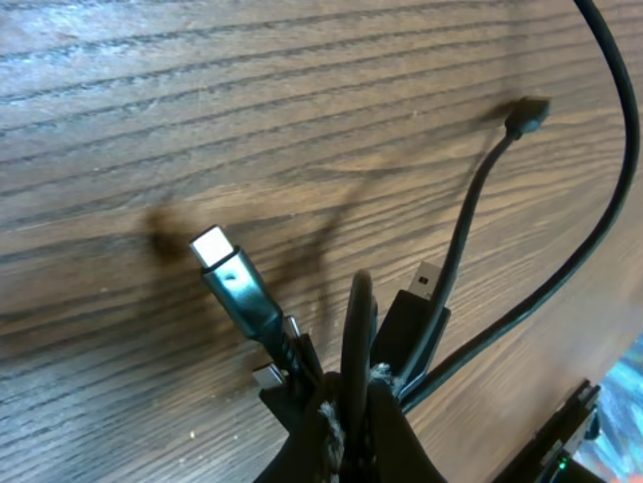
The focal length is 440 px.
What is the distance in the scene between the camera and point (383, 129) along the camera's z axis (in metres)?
0.16

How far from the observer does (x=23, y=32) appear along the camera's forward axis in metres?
0.09

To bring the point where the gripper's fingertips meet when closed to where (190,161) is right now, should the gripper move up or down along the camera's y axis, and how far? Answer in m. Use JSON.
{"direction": "up", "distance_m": 0.055}

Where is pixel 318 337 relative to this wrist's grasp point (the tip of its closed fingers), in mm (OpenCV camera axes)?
(-9, 4, 80)

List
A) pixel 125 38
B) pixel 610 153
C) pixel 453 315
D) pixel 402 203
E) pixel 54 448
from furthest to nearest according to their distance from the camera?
pixel 610 153 > pixel 453 315 > pixel 402 203 > pixel 54 448 > pixel 125 38

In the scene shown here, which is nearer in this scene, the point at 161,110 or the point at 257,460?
the point at 161,110

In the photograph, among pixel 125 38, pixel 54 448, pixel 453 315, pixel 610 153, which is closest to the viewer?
pixel 125 38

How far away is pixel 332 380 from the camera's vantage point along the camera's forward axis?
88mm

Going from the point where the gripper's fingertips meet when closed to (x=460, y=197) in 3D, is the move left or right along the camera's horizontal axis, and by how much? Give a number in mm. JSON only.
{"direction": "right", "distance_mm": 58}

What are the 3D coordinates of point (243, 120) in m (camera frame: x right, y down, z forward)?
(-0.021, -0.033, 0.122)

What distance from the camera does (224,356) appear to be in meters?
0.15

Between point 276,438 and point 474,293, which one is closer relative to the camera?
point 276,438

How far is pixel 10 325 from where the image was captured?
0.11 meters

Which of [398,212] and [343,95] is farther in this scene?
[398,212]

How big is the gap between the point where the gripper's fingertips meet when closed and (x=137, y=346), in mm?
68

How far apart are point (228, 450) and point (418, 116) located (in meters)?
0.14

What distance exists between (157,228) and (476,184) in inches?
5.30

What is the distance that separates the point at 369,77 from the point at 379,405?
0.11 metres

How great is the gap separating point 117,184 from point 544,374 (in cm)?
42.8

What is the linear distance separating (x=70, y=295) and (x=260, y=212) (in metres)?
0.05

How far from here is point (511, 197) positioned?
0.771 ft

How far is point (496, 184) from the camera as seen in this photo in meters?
0.22

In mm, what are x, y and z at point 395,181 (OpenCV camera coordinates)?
(29, -23, 170)

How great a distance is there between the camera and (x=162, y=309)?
12.8 cm

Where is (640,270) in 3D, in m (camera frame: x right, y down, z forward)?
(0.417, 0.038, 0.529)

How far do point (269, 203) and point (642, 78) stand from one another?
1.040ft

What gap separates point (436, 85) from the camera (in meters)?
0.16
